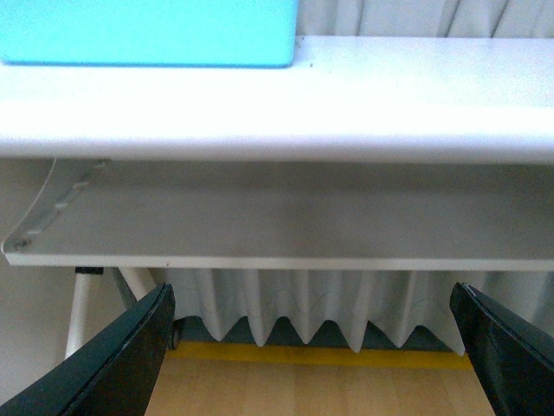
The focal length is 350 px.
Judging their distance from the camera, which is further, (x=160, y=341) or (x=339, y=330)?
(x=339, y=330)

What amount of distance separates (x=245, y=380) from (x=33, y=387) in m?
0.84

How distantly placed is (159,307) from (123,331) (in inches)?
0.51

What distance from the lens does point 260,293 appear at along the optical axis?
82.4cm

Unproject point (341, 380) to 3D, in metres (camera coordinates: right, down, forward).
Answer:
(0.153, 0.397, 0.813)

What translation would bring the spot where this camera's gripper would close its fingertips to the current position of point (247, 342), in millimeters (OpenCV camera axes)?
(-84, 306, 770)

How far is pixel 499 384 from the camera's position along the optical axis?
81mm

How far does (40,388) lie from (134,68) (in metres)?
0.31

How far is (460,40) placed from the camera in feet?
1.76

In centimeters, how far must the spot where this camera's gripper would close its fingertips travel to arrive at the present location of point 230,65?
26.7

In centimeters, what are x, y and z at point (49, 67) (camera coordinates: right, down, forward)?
(-21.1, -13.6, 31.9)

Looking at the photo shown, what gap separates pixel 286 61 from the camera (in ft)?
1.06

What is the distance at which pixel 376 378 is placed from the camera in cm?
81.4

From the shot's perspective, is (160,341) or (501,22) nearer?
(160,341)

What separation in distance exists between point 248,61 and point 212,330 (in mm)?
715

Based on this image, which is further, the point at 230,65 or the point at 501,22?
the point at 501,22

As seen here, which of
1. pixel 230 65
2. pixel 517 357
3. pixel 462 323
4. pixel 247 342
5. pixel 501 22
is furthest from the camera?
pixel 247 342

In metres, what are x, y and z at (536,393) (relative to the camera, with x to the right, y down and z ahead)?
(0.054, 0.038, 0.072)

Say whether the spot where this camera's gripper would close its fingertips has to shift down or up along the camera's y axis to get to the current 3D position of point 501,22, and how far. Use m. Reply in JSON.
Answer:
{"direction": "up", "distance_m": 0.312}

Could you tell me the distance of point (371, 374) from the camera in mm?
821

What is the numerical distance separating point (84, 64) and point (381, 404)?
2.729 ft

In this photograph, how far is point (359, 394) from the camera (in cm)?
78.8

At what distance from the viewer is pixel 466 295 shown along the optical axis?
0.09 m

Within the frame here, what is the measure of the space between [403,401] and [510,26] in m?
0.75

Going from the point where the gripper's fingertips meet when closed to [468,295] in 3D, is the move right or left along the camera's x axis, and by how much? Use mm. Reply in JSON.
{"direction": "right", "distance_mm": 43}

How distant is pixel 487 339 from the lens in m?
0.08

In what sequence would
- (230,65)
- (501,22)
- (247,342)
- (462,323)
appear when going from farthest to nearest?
(247,342) → (501,22) → (230,65) → (462,323)
